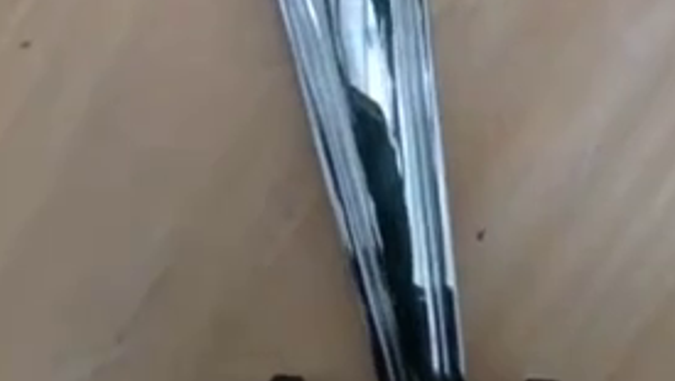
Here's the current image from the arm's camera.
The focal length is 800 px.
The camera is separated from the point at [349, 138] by 3.2 in.
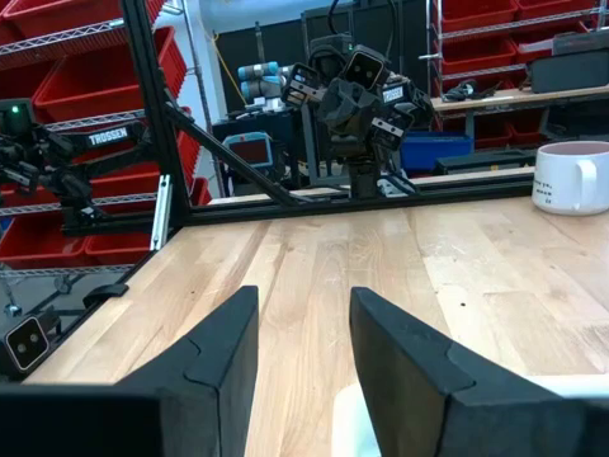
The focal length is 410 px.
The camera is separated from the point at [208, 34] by 185.3 in.
